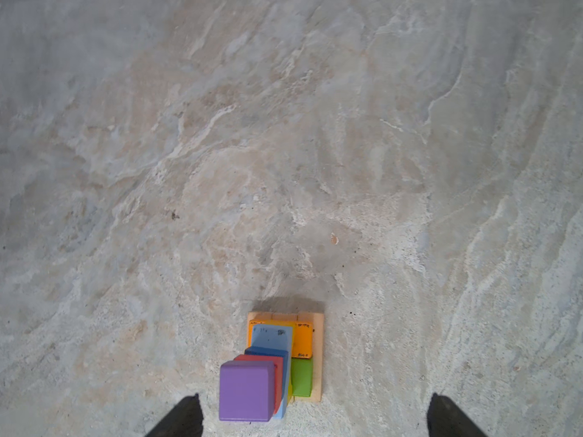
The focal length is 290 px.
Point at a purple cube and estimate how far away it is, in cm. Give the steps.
Location: (247, 377)
Edge pixels: (219, 390), (274, 391)
Apparent size = sqrt((274 - 219)^2 + (391 - 390)^2) = 55 px
True size ≈ 3.1 cm
Distance from the camera = focal length * true size / apparent size = 290 * 3.1 / 55 = 16.3 cm
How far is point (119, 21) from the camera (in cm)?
34.9
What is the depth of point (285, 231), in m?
0.299
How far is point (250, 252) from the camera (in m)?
0.301
